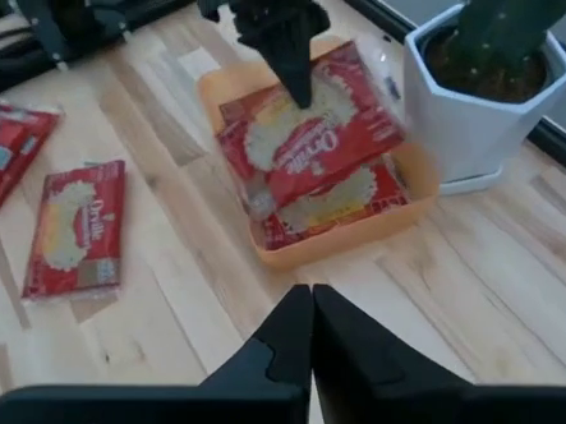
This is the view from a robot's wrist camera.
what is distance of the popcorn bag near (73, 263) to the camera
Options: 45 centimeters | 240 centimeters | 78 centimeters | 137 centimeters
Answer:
45 centimeters
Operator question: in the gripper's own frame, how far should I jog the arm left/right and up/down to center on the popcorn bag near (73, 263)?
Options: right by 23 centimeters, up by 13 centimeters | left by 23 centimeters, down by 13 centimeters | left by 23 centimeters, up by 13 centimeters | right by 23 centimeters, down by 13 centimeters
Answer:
left by 23 centimeters, down by 13 centimeters
